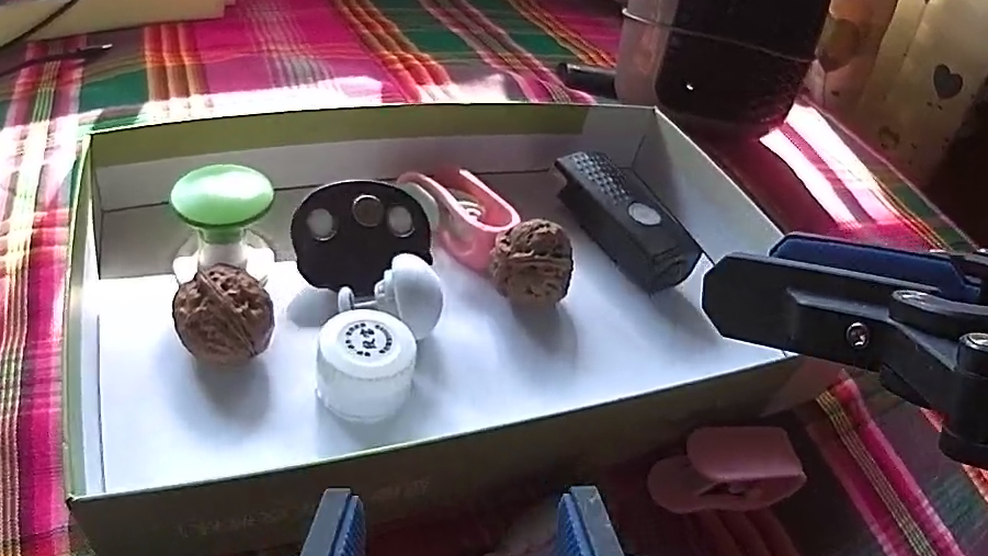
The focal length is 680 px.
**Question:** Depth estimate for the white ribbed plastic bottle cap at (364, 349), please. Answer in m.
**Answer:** 0.179 m

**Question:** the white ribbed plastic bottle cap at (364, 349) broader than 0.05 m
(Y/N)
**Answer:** N

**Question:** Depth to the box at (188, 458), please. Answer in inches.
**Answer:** 6.5 in

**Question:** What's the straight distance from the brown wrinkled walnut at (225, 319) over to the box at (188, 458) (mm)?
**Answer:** 39 mm

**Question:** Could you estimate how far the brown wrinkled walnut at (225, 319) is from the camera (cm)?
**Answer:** 17.6 cm

